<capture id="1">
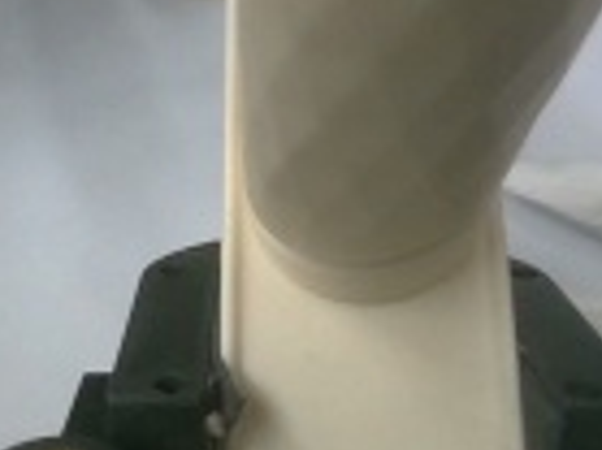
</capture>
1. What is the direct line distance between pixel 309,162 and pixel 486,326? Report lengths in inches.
1.1 inches.
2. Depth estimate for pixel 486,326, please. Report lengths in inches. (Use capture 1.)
3.5 inches.
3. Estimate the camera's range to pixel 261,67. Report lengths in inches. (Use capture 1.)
2.7 inches.
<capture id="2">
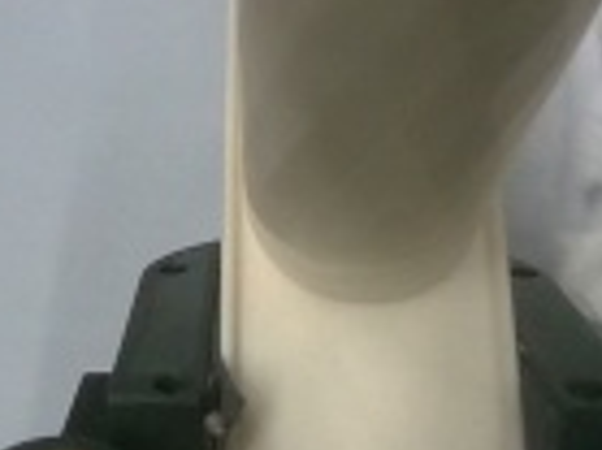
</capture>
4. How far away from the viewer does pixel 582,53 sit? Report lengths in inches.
7.8 inches.
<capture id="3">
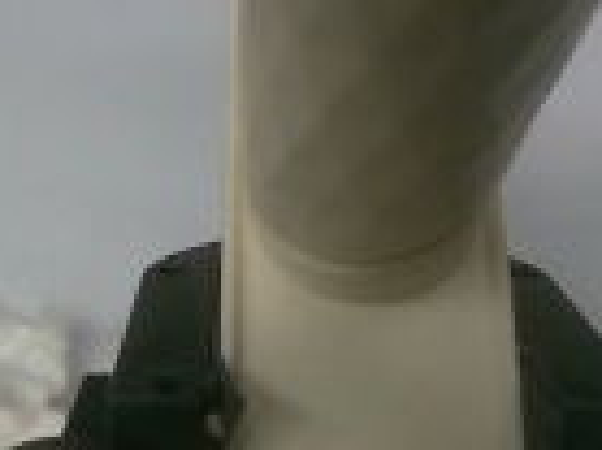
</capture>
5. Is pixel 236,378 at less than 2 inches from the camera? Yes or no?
No.
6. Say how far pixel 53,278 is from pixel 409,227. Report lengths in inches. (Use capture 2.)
4.7 inches.
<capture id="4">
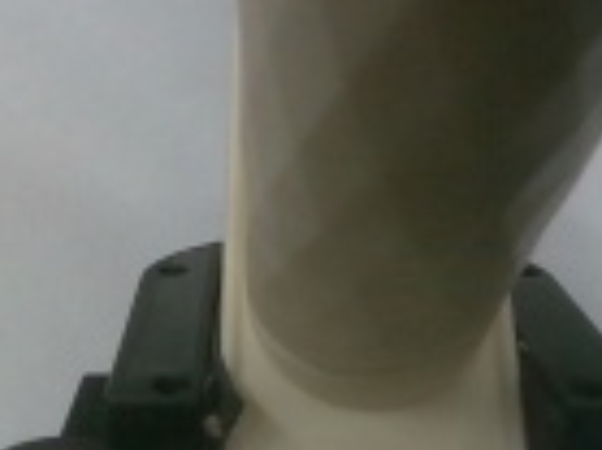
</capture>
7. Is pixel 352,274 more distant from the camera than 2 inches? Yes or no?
Yes.
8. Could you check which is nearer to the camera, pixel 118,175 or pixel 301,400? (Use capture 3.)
Pixel 301,400.
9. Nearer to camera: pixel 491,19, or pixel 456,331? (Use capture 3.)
Pixel 491,19.
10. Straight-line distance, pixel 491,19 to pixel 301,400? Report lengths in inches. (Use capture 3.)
1.6 inches.
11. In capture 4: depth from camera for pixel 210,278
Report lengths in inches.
4.1 inches.
